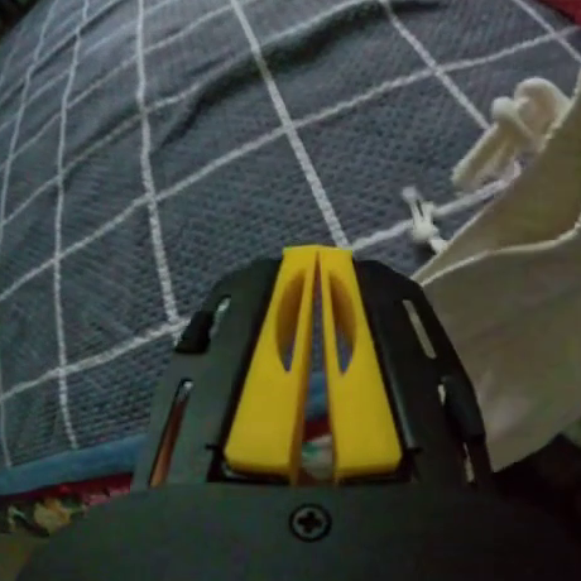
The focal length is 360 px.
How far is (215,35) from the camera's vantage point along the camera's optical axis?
45.3cm

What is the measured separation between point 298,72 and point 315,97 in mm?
58

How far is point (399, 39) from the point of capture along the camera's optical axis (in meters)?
0.356

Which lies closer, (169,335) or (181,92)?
(169,335)

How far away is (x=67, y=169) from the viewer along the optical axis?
1.597 ft

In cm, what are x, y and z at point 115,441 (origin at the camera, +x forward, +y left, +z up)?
(34.2, 18.8, -16.5)

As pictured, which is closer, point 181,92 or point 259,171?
point 259,171

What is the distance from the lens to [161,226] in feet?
1.271

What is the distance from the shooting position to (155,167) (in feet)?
1.361

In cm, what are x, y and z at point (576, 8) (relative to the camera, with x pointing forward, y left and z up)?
(26.6, -37.1, 35.7)

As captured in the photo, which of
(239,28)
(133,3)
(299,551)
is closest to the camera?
(299,551)

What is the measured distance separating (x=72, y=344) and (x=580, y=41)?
752mm

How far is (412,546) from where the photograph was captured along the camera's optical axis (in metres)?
0.047

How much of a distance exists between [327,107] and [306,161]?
0.243 ft

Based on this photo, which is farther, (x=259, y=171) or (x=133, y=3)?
(x=133, y=3)

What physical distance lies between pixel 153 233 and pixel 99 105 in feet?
1.019

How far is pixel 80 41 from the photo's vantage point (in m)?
0.615

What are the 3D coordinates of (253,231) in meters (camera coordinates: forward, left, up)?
(0.348, 0.037, 0.058)

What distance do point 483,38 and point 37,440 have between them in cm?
77.1

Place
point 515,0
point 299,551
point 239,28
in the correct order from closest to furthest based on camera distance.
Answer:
point 299,551, point 515,0, point 239,28

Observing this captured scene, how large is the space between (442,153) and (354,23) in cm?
23.6

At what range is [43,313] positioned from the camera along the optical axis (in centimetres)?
42.7

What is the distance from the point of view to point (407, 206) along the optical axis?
1.020ft
